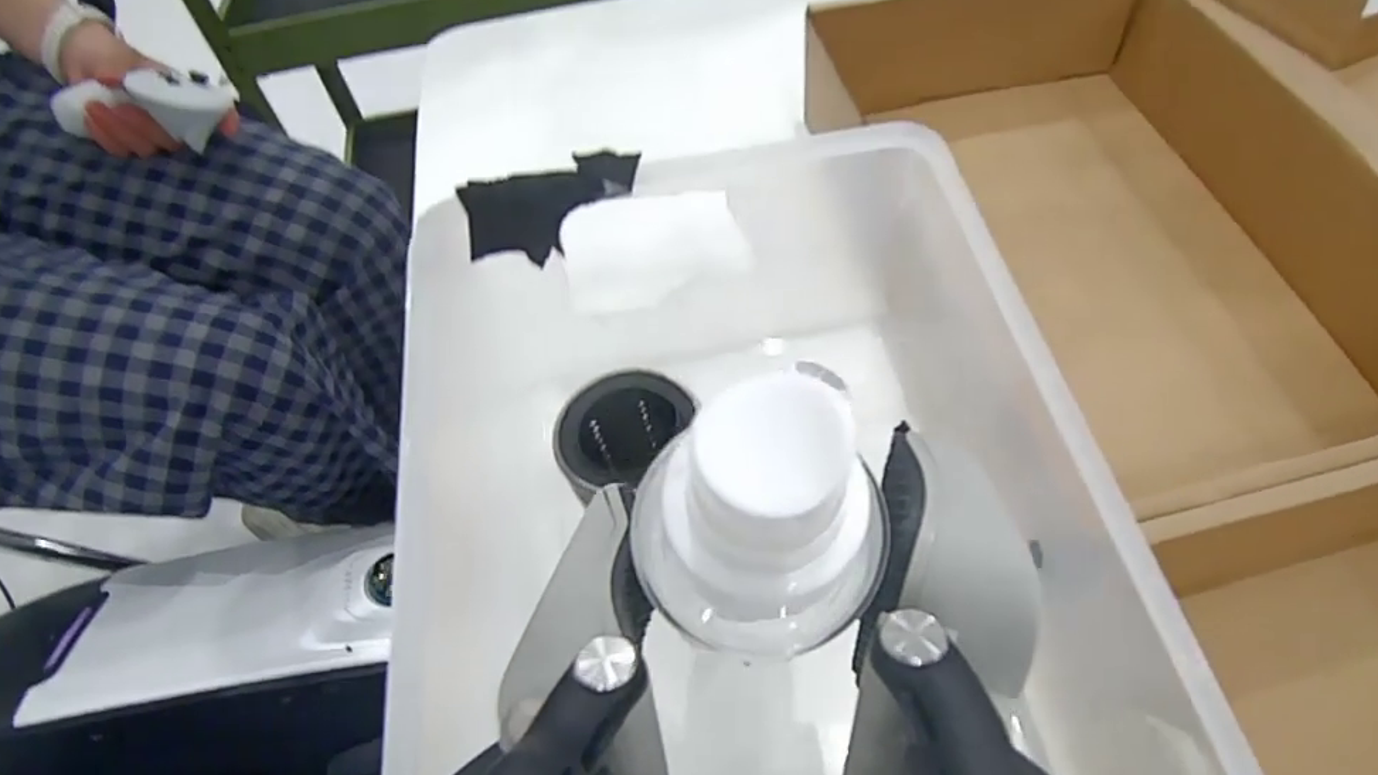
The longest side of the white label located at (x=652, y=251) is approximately 6.9 cm.
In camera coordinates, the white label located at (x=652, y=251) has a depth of 26.6 cm.
